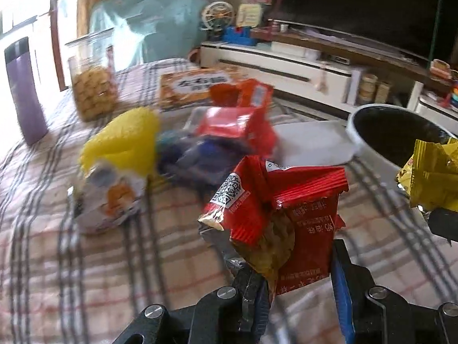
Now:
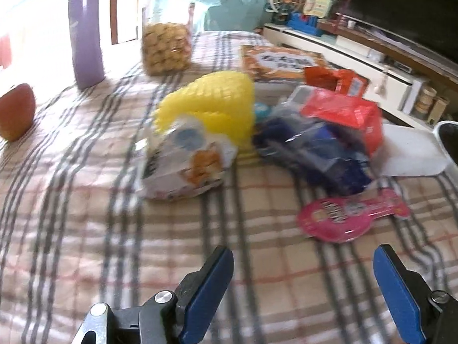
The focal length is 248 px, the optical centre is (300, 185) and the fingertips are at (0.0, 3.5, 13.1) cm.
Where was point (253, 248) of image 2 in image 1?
[165, 262]
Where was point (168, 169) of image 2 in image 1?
[91, 207]
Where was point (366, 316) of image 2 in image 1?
[272, 312]
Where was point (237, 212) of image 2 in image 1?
[151, 233]
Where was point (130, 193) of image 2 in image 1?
[72, 232]
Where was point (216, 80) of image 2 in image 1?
[120, 121]
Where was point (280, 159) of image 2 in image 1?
[180, 179]
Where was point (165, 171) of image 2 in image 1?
[89, 209]
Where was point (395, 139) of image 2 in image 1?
[292, 137]
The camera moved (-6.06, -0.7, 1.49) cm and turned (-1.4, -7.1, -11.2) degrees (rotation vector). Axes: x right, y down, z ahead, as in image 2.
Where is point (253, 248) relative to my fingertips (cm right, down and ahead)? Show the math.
Match in image 1: (165, 262)
Lens distortion: too large to triangulate
Estimated depth: about 16.4 cm
Right of the camera: about -3.2 cm
Down from the camera: about 4.3 cm
From the fingertips = (right, down, depth) - fingertips = (-3.2, 4.3, 16.4) - (0.0, 3.5, 13.1) = (-3.2, 0.8, 3.3) cm
Is that point where the fingertips would close? no
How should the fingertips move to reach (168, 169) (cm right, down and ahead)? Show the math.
Match in image 1: (91, 207)
Lens distortion: too large to triangulate
Estimated depth: about 15.3 cm
Right of the camera: about -9.1 cm
Down from the camera: about -1.1 cm
From the fingertips = (right, down, depth) - fingertips = (-9.1, -1.1, 15.3) - (0.0, 3.5, 13.1) = (-9.1, -4.6, 2.2) cm
Is that point where the fingertips would close? no
